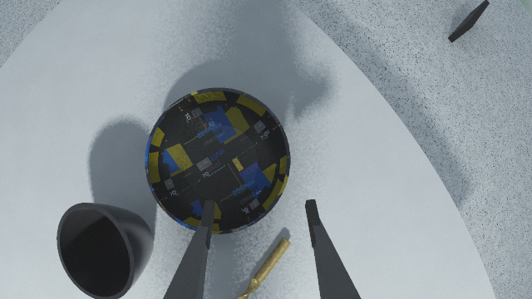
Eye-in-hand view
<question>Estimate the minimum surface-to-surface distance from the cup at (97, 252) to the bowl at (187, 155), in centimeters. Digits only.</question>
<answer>3</answer>
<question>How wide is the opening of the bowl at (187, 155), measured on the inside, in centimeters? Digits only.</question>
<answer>11</answer>
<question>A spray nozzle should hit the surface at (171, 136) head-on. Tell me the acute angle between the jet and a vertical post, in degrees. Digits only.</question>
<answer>50</answer>
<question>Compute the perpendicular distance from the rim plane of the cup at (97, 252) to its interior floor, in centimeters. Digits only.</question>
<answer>6</answer>
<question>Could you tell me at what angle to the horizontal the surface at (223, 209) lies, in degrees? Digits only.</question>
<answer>42</answer>
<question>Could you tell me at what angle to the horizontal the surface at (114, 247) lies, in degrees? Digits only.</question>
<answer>0</answer>
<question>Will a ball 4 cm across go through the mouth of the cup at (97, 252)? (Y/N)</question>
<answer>Y</answer>
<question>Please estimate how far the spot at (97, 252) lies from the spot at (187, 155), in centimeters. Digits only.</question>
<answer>14</answer>
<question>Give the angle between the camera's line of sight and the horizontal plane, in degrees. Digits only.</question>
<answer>81</answer>
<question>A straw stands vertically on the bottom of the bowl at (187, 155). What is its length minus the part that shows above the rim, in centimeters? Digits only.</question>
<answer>3</answer>
